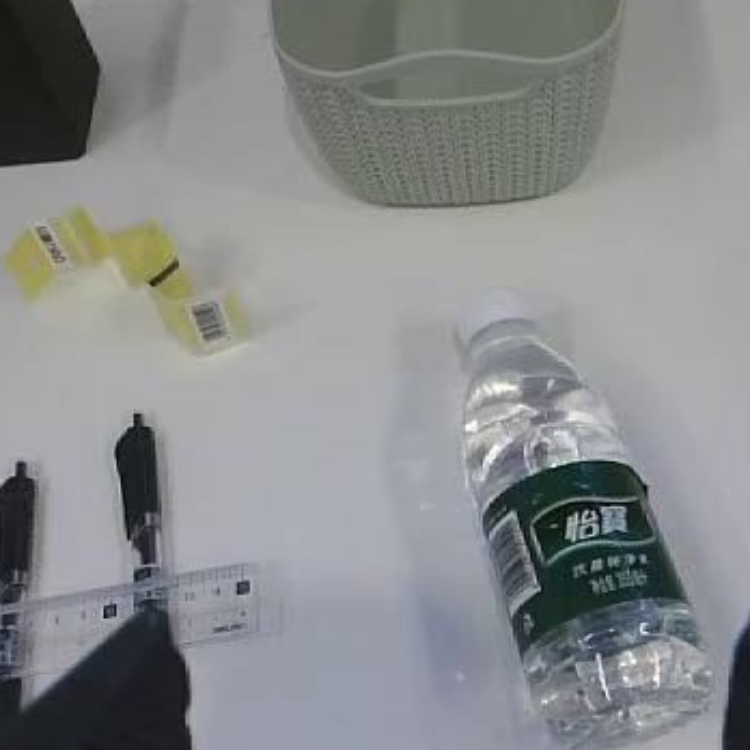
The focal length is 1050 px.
The off-center distance of the bottle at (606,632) from the gripper centerline is 5 cm right.
The Euclidean distance from the gripper fingertips to the basket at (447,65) is 34 cm.
Along the tool axis, the bottle sits beyond the tool tip by 17 cm.
